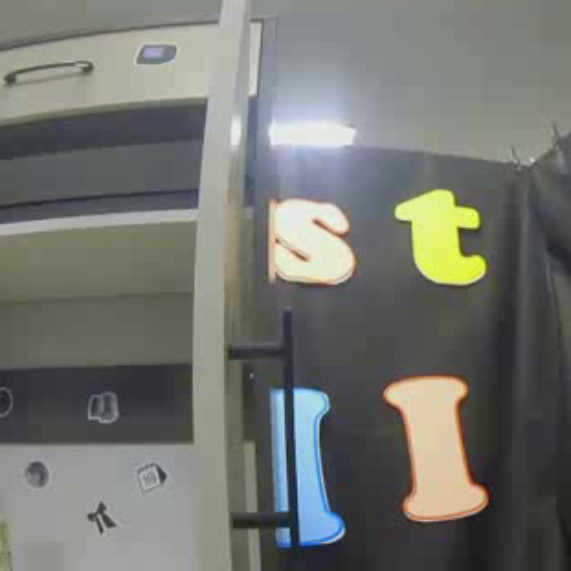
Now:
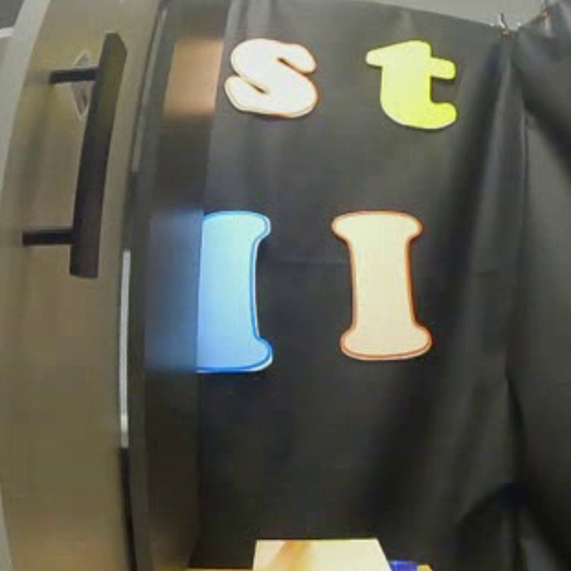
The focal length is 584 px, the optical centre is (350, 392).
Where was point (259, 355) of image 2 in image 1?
[332, 528]
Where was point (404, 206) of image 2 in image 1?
[449, 368]
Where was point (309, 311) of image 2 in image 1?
[372, 480]
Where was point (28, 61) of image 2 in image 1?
[220, 352]
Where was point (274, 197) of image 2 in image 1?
[327, 371]
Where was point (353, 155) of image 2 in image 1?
[394, 318]
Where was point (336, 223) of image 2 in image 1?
[388, 391]
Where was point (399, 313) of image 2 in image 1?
[455, 473]
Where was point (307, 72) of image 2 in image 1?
[342, 233]
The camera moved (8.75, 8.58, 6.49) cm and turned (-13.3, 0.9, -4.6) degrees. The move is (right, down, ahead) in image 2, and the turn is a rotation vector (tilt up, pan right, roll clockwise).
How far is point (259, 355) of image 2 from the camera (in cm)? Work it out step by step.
Same point in image 1: (332, 528)
Lens distortion: too large to triangulate
Depth by eye ≈ 88.9 cm
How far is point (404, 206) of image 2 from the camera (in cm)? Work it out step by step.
Same point in image 1: (449, 368)
Lens distortion: too large to triangulate
Depth by eye ≈ 103.2 cm
